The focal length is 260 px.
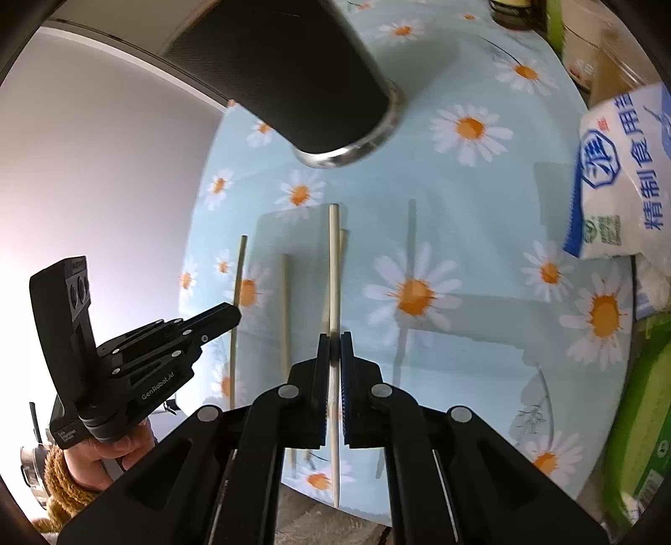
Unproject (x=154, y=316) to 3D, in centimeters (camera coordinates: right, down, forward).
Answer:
(-96.9, 21.1, 114.9)

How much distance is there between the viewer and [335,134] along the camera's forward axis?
17.6cm

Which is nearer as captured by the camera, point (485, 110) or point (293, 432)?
point (293, 432)

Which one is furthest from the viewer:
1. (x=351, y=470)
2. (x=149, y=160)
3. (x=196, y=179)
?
(x=196, y=179)

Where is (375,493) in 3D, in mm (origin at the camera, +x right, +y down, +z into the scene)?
(33, 168, 146)

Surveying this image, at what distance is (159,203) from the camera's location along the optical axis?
113.1 cm

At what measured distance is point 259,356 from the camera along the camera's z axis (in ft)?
0.721

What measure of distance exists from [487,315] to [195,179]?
161.5cm

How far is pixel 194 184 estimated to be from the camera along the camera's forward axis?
1311 mm

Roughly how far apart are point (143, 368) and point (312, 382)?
115 mm

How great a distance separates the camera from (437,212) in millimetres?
157

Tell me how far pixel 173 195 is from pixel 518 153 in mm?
1536

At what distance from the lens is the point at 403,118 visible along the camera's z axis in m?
0.178

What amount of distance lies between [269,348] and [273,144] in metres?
0.214

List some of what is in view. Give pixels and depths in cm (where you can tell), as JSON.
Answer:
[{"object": "pale chopstick", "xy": [334, 273], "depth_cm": 13.2}, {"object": "black holder", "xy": [293, 71], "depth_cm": 11.4}, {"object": "white bag", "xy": [629, 167]}]

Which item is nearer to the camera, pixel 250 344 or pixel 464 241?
pixel 464 241

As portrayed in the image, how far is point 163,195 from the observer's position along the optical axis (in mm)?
1143

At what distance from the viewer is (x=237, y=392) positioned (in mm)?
231
